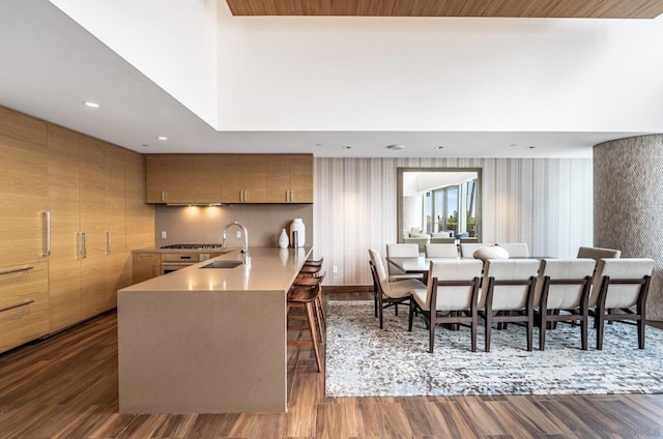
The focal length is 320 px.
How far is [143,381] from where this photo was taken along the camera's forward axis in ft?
6.90

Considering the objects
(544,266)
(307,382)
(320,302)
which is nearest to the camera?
(307,382)

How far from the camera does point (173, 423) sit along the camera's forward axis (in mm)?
2002

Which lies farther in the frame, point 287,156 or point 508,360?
point 287,156

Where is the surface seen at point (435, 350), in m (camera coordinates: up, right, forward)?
(-1.26, 1.00, 3.08)

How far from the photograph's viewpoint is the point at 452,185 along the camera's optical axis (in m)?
5.82

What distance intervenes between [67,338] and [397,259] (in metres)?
3.76

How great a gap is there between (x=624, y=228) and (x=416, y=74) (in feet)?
10.8

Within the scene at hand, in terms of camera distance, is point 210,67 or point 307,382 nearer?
point 307,382

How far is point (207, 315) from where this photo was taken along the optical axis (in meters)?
2.12

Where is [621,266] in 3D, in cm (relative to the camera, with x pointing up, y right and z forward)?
(-45, 276, 305)

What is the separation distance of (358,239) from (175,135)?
10.5 feet

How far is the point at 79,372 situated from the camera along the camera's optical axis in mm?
2676

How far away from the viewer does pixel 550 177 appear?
567 cm

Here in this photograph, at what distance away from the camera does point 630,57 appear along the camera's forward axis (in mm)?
3604

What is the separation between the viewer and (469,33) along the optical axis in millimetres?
3488

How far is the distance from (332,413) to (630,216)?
14.4 ft

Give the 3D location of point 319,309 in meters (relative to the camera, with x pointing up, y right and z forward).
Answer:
(-1.02, -0.14, 3.65)

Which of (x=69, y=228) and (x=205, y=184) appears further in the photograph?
(x=205, y=184)

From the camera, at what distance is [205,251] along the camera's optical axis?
455cm

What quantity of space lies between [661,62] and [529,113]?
1.61 m

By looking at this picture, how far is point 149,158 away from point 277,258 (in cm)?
286

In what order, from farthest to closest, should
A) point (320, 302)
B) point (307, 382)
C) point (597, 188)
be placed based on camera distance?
point (597, 188)
point (320, 302)
point (307, 382)
